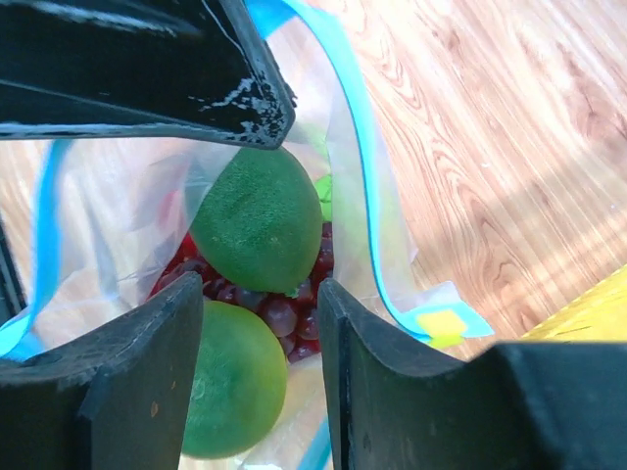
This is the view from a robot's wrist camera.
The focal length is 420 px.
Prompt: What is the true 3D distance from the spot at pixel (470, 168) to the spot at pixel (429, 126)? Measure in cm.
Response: It comes to 5.5 cm.

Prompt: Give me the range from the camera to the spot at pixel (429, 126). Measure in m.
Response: Around 0.412 m.

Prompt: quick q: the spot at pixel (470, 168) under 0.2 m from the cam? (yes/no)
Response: No

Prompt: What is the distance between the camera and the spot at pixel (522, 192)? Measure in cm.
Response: 40.6 cm from the camera.

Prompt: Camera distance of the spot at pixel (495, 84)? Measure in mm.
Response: Somewhere near 441 mm.

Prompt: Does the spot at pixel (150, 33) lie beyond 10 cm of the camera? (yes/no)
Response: No

